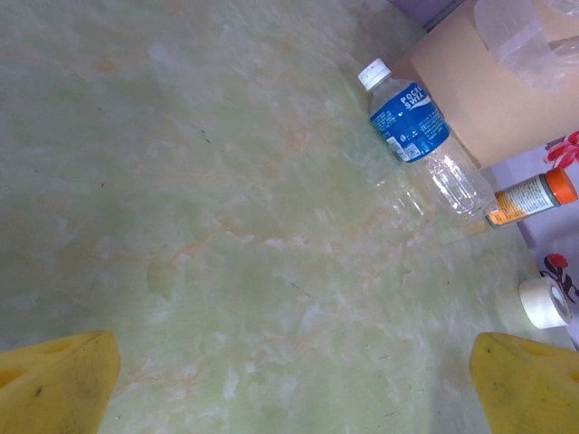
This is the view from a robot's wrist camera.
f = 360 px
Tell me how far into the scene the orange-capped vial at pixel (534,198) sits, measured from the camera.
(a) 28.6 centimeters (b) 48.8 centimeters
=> b
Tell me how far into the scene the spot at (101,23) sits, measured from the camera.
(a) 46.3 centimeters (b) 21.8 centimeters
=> b
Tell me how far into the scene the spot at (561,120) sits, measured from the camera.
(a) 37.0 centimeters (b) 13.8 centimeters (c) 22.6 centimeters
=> a
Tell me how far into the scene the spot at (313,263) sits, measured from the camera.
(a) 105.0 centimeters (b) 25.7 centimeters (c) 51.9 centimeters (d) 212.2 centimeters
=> b
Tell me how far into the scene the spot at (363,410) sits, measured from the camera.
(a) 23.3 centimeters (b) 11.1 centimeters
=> a
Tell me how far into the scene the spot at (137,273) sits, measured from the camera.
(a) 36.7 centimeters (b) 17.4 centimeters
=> b
